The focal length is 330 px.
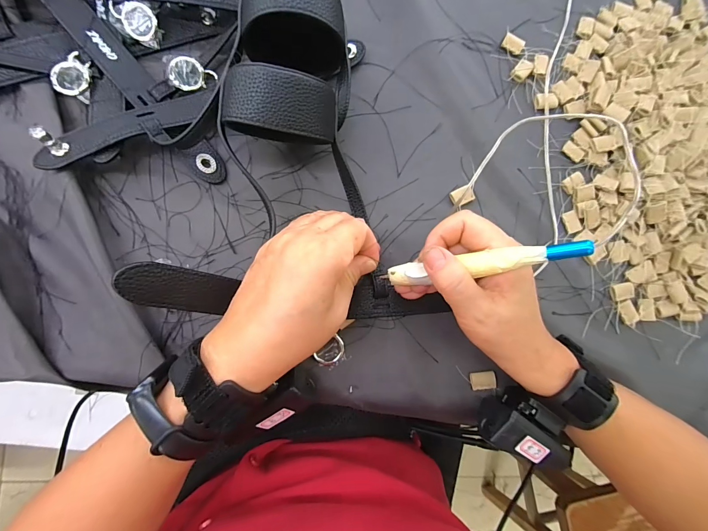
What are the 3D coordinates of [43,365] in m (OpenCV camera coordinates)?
(-0.228, 0.073, 0.240)

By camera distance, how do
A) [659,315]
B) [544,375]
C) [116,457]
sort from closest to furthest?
[116,457] < [544,375] < [659,315]

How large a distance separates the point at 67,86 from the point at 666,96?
1.704 ft

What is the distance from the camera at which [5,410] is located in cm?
50.3

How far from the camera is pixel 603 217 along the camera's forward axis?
0.30 meters

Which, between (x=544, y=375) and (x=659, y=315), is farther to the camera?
(x=659, y=315)

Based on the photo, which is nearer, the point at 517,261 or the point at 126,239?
the point at 517,261

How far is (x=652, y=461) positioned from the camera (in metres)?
0.22

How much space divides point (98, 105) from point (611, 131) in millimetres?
450

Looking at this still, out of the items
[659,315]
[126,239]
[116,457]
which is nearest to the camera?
[116,457]

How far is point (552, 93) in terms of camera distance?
0.31m

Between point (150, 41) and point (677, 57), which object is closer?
point (150, 41)

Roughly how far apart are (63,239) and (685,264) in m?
0.54

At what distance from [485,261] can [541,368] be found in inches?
3.51

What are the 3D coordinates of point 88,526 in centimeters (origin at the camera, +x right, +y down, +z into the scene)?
(-14.6, 14.3, 17.9)

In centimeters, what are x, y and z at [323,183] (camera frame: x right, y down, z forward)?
(-2.7, -7.1, 28.4)

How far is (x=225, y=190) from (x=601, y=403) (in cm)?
32.4

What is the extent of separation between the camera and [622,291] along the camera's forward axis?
29.7 centimetres

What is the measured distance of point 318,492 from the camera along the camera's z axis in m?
0.26

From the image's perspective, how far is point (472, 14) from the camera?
0.32 m

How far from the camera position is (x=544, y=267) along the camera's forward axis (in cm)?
29.5

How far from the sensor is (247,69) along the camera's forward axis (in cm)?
20.3

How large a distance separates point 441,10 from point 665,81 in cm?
22.2
